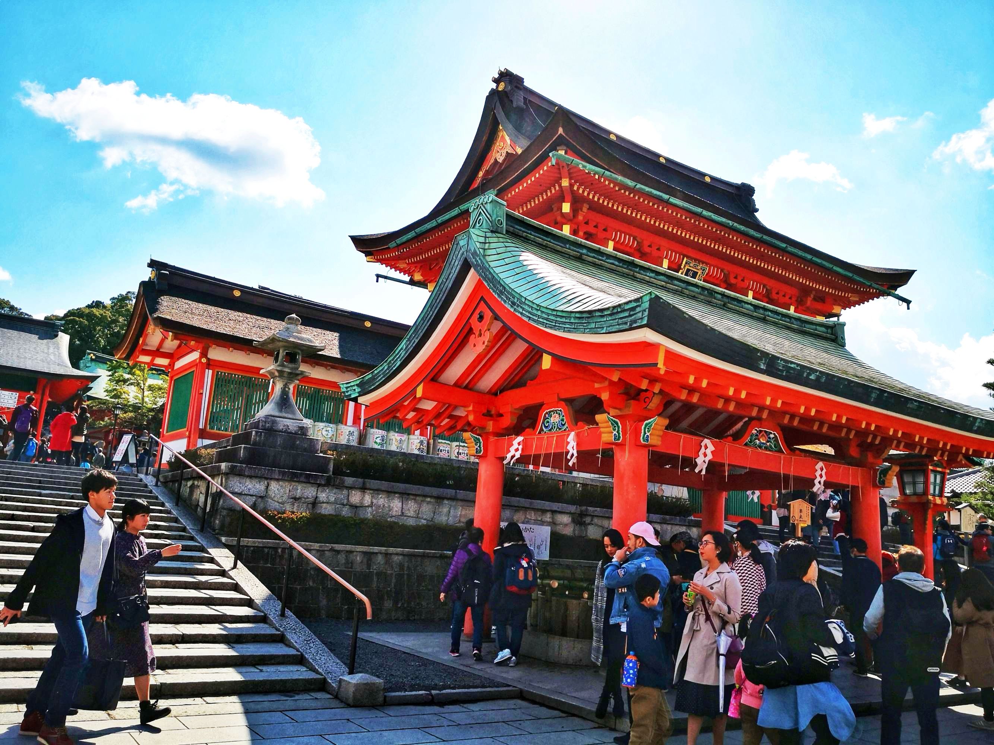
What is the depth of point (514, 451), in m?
8.922
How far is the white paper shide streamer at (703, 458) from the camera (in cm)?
760.2
